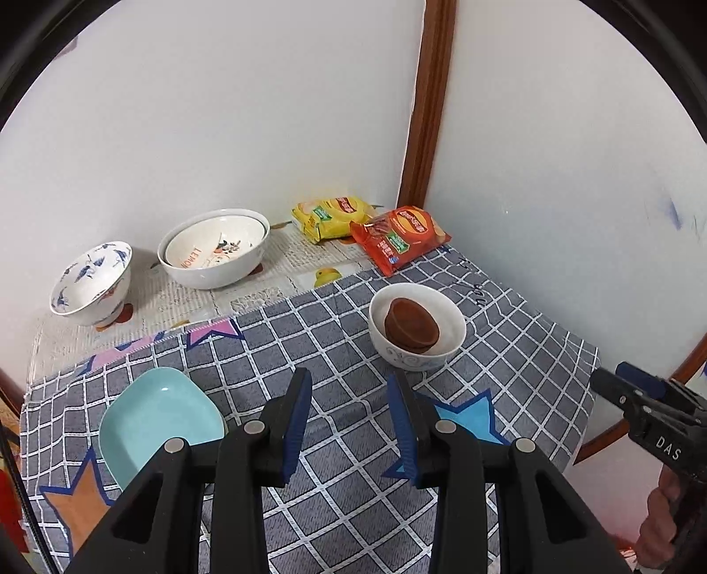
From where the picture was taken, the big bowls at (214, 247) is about 45.7 cm away.
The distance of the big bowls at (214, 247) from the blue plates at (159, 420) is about 33.3 cm.
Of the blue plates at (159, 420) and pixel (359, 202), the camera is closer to the blue plates at (159, 420).
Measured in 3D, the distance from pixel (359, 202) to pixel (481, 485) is 58.1 cm.
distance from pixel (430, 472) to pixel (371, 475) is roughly 20.4 cm
